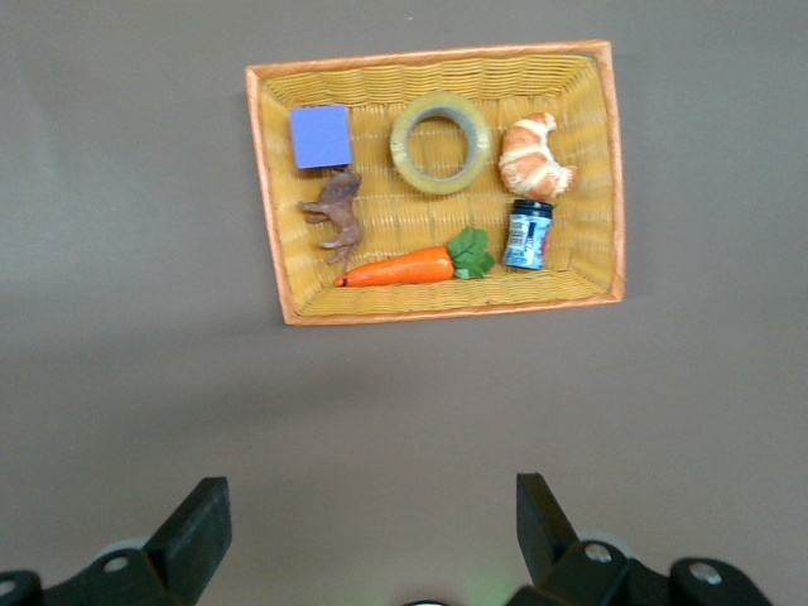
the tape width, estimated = 0.109 m.
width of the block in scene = 0.059 m.
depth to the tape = 0.534 m.
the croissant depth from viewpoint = 0.551 m.
